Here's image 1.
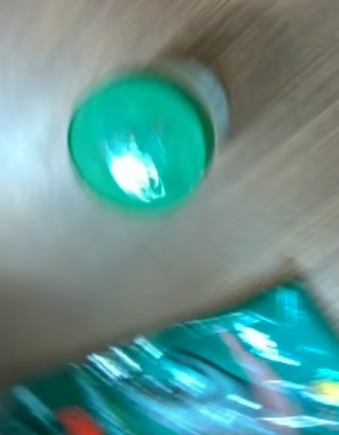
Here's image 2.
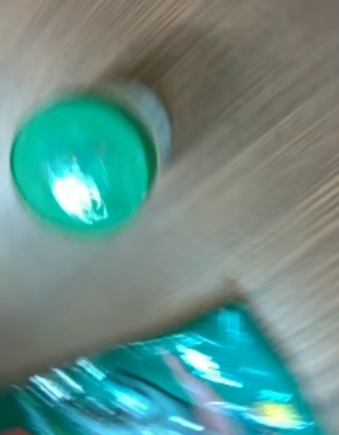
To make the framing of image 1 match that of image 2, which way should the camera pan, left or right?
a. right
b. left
a.
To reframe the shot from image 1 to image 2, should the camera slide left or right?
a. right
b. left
a.
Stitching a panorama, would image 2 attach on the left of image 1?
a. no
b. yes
a.
